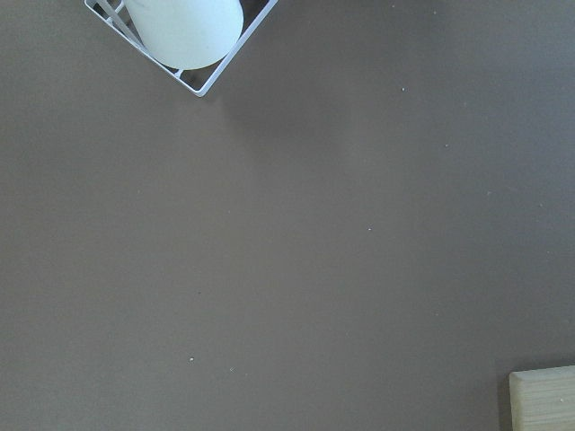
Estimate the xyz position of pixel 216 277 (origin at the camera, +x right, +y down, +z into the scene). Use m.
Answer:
(-0.067, 0.056, 0.388)

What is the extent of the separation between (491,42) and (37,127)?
16.89 inches

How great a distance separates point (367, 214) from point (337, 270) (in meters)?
0.06

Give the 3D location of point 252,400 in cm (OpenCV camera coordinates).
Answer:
(-3.4, 17.0, 39.0)

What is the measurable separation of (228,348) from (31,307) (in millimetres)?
186

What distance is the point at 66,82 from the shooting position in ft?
1.26

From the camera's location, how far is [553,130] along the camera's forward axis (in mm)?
392

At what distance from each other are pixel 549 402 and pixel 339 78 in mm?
354

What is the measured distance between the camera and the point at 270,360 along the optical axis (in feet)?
1.28

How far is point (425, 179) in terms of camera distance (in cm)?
39.1

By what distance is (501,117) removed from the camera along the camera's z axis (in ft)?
1.28

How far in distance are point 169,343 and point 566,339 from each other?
0.38 metres

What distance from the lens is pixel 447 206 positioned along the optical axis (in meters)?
0.39

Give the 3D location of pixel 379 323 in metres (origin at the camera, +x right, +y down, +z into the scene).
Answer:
(0.086, 0.099, 0.392)

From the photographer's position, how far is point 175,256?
38.7 centimetres

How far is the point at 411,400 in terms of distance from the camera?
393 mm

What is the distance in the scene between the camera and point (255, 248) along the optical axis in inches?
15.29

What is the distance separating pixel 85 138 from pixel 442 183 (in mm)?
333
